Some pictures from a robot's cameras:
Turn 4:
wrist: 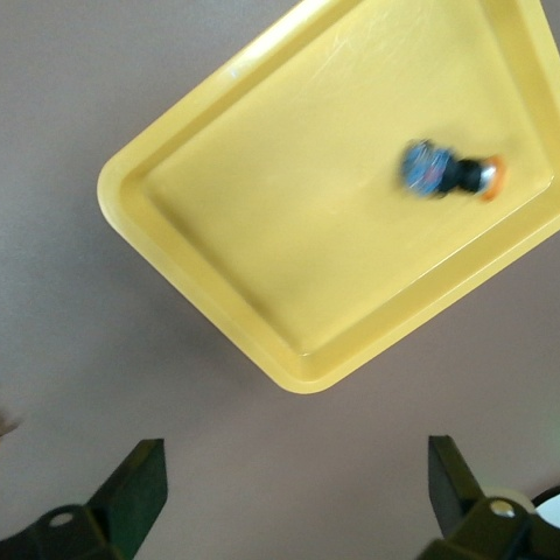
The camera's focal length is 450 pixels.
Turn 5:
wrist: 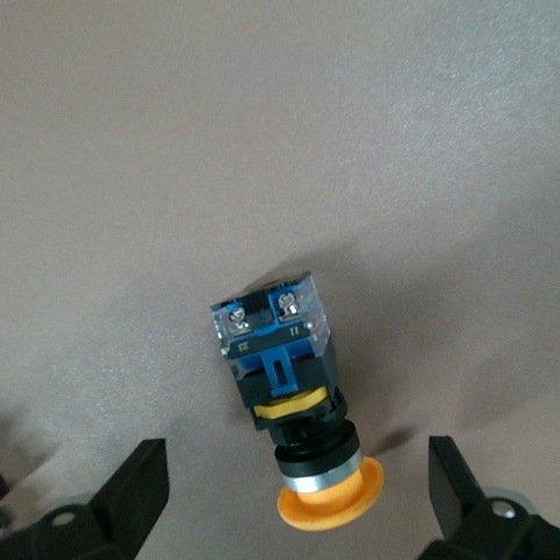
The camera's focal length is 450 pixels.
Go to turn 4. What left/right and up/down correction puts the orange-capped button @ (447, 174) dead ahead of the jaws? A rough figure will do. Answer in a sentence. The in-plane displacement between the gripper axis and the orange-capped button @ (447, 174) amounts to 11 cm to the right and 12 cm up.
